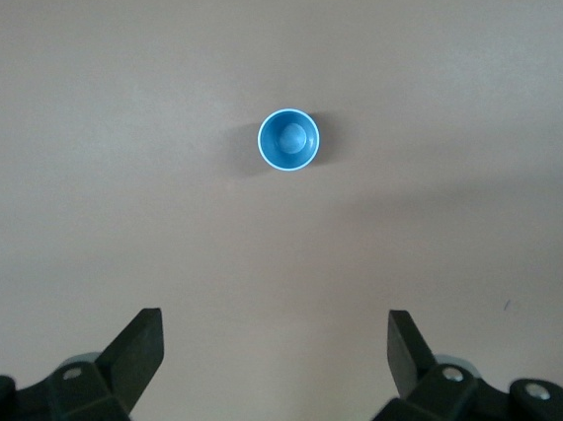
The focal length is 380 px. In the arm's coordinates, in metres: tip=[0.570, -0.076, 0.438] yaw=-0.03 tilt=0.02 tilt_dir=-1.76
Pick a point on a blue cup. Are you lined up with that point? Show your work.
Blue cup: pixel (288, 140)
Where the gripper would land: (294, 197)
Gap right in the picture ≈ -0.006 m
Gap up in the picture ≈ 0.089 m
Picture right, in the arm's axes = (cos(yaw), sin(yaw)) = (cos(-0.03), sin(-0.03)) = (1.000, -0.030)
Picture up, in the arm's axes = (-sin(yaw), cos(yaw)) = (0.030, 1.000)
Move = gap right × picture right + gap up × picture up = -0.006 × (1.000, -0.030) + 0.089 × (0.030, 1.000) = (-0.003, 0.089) m
Target = tip + move = (0.570, -0.076) + (-0.003, 0.089) = (0.567, 0.013) m
Distance to move = √((-0.003)² + 0.089²) = 0.089 m
Lined up (within 0.02 m)? 0.089 ≥ 0.02, so no
